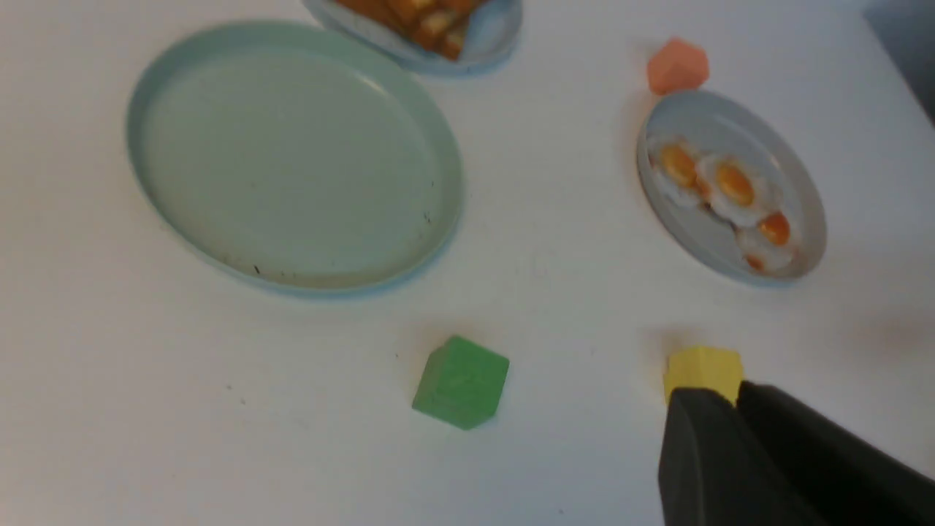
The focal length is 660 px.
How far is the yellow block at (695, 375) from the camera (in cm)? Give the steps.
Actual size ≈ 4.8 cm
Edges: (663, 375), (743, 375)
Size in the image = 743 − 663 = 80 px
Distance from the camera = focal length × actual size ÷ size in the image = 660 × 4.8 ÷ 80 = 39.6 cm
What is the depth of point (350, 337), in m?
0.35
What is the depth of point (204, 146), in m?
0.36
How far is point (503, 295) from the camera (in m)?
0.40
